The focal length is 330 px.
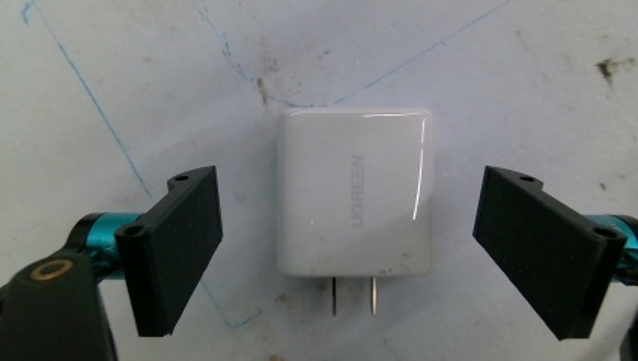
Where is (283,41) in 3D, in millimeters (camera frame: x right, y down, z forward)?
(-13, -52, 122)

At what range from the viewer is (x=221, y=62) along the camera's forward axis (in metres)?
0.12

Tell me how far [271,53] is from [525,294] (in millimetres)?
111

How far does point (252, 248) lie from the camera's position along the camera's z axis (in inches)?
4.70

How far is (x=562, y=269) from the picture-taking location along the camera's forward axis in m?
0.07

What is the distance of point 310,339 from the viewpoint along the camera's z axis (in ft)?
0.39

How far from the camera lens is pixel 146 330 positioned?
2.63 inches

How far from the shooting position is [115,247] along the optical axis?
7.1cm

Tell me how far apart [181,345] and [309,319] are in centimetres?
4.8

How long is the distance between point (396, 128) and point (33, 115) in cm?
13.4

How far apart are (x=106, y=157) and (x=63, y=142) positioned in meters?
0.02

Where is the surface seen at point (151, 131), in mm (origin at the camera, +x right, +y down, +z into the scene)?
(-63, -18, 122)

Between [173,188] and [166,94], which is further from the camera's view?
[166,94]

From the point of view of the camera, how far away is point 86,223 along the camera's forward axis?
7.5 centimetres

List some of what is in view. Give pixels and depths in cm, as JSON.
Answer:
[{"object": "white UGREEN charger plug", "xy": [354, 190], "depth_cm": 9.2}]

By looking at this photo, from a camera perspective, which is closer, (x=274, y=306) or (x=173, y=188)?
(x=173, y=188)

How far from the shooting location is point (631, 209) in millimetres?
117

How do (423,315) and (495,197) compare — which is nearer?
(495,197)
